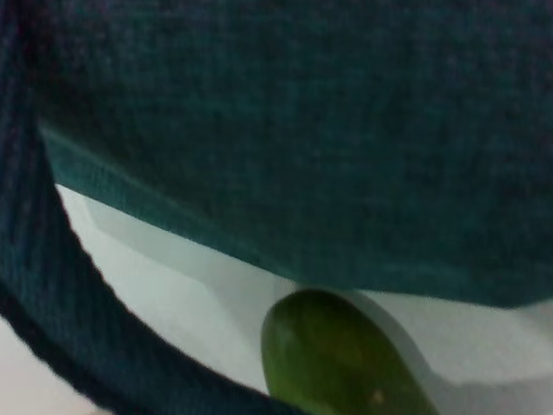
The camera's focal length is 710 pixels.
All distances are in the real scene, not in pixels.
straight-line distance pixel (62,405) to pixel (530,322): 16.3 centimeters.
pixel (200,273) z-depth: 25.6 centimeters.
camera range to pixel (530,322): 24.6 centimeters.
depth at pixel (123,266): 25.8 centimeters.
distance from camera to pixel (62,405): 24.1 centimeters.
